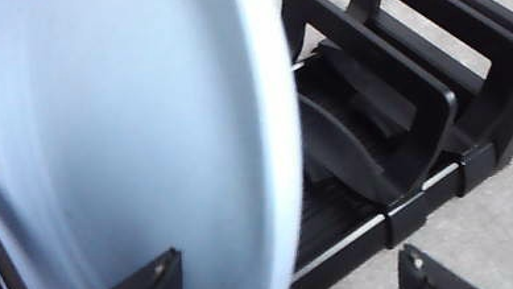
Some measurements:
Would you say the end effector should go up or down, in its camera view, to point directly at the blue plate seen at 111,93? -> The answer is up.
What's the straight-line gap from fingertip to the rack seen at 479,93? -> Close to 18.1 centimeters.
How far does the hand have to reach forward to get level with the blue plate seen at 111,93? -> 4.5 centimeters from the fingertips.
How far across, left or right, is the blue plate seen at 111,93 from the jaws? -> About 5.0 centimeters to the left, I think.
